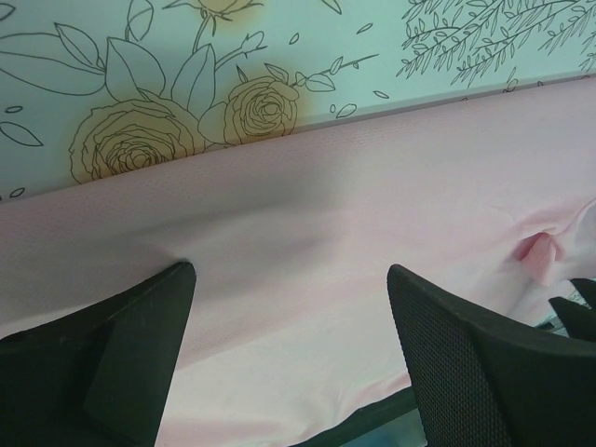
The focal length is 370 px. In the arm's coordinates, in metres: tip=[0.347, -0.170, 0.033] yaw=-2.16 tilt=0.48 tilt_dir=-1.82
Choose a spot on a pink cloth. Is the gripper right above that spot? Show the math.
Pink cloth: pixel (292, 225)
Spot straight below the gripper: (272, 247)
Gap right in the picture ≈ 0.010 m
Gap up in the picture ≈ 0.009 m
Picture right, in the arm's axes = (cos(yaw), sin(yaw)) = (cos(-2.16), sin(-2.16)) = (-0.556, -0.831)
Picture up, in the arm's axes = (-sin(yaw), cos(yaw)) = (0.831, -0.556)
Move = gap right × picture right + gap up × picture up = 0.010 × (-0.556, -0.831) + 0.009 × (0.831, -0.556) = (0.002, -0.013) m
New position = tip + move = (0.347, -0.170) + (0.002, -0.013) = (0.349, -0.183) m
Distance to move = √(0.002² + (-0.013)²) = 0.013 m
Lined up (within 0.02 m)? 0.013 < 0.02, so yes
